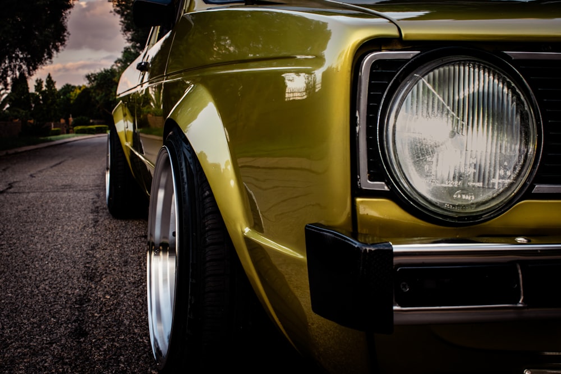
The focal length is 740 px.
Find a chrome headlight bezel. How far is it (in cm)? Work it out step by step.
Position in the image: (404, 179)
Edge pixels: (435, 54), (473, 222)
Size in pixels = √((473 - 435)² + (222 - 54)²) = 172 px
True size ≈ 19.5 cm
Distance = focal length × true size / size in pixels = 740 × 19.5 / 172 = 83.9 cm
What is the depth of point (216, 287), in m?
1.03
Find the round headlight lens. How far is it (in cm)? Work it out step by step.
Position in the image: (459, 138)
Edge pixels: (458, 219), (460, 59)
Size in pixels = √((460 - 458)² + (219 - 59)²) = 160 px
True size ≈ 18.1 cm
Distance = focal length × true size / size in pixels = 740 × 18.1 / 160 = 83.7 cm
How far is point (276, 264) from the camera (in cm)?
92.3
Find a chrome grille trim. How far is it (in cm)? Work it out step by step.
Position in the image: (364, 114)
Edge pixels: (361, 187), (380, 52)
Size in pixels = √((380 - 361)² + (187 - 52)²) = 136 px
True size ≈ 15.3 cm
Distance = focal length × true size / size in pixels = 740 × 15.3 / 136 = 83.2 cm
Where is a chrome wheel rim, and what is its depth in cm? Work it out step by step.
Position in the image: (161, 256)
Edge pixels: (160, 360), (163, 148)
Size in pixels = √((163 - 160)² + (360 - 148)²) = 212 px
True size ≈ 38.8 cm
Distance = focal length × true size / size in pixels = 740 × 38.8 / 212 = 135.4 cm
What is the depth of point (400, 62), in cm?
83.6
